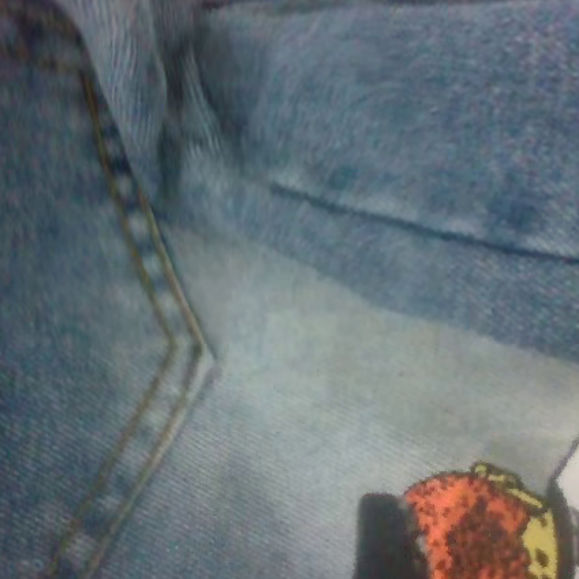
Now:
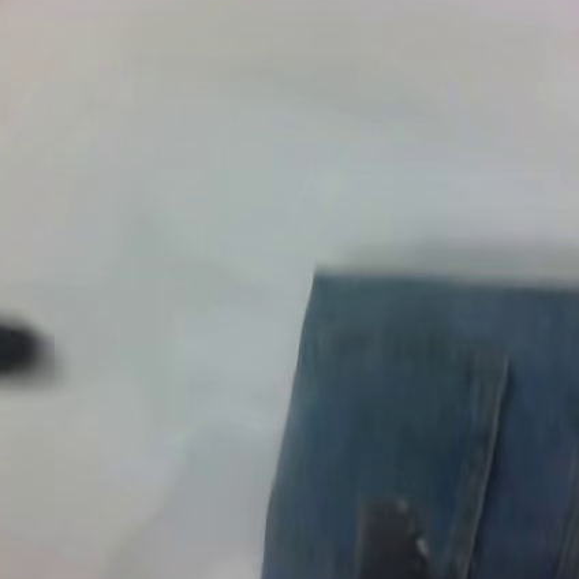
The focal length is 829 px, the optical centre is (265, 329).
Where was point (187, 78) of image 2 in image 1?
out of view
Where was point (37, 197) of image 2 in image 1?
out of view
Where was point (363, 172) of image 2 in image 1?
out of view
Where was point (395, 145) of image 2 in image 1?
out of view
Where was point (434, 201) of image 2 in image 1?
out of view
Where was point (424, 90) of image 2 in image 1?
out of view
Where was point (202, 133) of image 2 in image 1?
out of view
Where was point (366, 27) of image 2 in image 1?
out of view
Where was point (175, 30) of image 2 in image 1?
out of view
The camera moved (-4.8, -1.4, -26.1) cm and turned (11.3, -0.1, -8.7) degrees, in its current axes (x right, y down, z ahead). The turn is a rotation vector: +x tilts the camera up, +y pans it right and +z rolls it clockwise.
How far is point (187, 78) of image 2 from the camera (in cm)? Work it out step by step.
Match in image 1: out of view, so can't triangulate
Depth ≈ 57.8 cm
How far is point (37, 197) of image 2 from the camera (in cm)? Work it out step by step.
Match in image 1: out of view, so can't triangulate
Depth ≈ 67.2 cm
